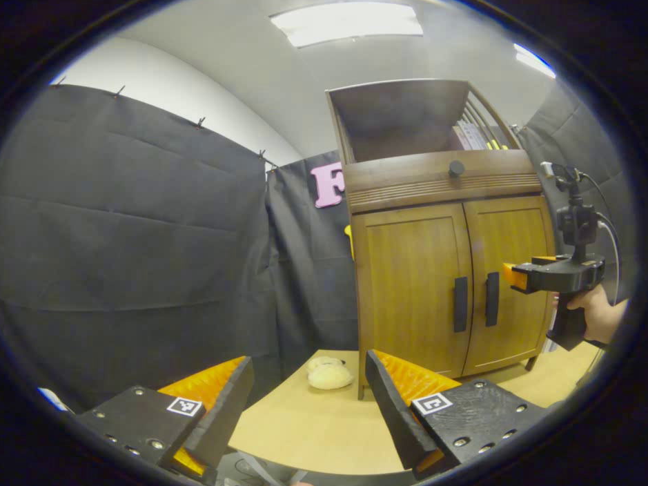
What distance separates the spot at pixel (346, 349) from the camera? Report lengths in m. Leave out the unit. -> 1.40
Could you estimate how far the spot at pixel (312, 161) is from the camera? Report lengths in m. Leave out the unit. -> 1.74
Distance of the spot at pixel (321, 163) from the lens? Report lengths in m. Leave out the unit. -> 1.71
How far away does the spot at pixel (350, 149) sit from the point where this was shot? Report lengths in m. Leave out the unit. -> 0.92
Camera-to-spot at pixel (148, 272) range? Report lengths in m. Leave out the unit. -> 0.76
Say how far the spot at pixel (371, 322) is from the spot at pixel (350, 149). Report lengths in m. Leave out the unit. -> 0.81
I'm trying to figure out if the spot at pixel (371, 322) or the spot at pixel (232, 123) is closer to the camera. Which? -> spot at pixel (371, 322)
